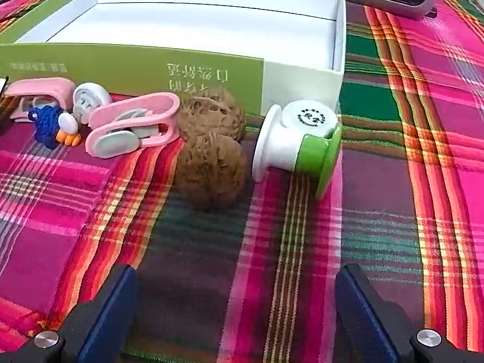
Does the walnuts at column 209, row 170 stretch wider than 1.3 cm? True or false?
True

Estimate, in the real 3D scene, the distance from the roller at column 295, row 147 to the walnuts at column 209, row 170. Roughly is fine.
3 cm

